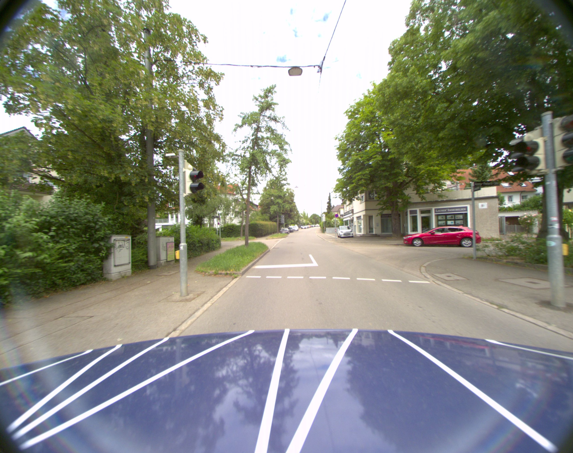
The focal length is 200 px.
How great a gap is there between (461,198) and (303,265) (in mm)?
16843

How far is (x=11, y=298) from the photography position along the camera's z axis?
433 cm

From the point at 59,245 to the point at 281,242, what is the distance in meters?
19.8

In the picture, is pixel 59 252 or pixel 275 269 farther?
pixel 275 269

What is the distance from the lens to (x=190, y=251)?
1218cm

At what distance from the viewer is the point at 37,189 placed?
721cm

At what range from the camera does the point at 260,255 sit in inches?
462

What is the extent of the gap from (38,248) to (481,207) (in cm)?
2482

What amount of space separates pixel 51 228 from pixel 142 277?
325 cm

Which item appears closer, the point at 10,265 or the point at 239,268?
the point at 10,265

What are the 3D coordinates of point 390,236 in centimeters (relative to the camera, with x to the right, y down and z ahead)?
(1243, 90, 2430)

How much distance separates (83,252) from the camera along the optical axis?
19.2 ft

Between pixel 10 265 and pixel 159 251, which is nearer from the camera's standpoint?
pixel 10 265

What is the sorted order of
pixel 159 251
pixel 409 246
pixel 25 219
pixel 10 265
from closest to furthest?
pixel 10 265, pixel 25 219, pixel 159 251, pixel 409 246

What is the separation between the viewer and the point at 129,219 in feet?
25.8

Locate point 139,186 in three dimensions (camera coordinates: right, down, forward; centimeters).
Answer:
(-562, -158, 762)

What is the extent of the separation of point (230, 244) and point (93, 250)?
1840cm

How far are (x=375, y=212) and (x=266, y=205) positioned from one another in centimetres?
3371

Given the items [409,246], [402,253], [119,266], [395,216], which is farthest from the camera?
[395,216]

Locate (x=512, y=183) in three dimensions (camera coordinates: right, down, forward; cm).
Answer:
(741, -150, 663)

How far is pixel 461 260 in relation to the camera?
9.46 m

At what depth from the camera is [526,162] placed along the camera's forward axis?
369 cm

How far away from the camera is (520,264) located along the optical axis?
685 centimetres
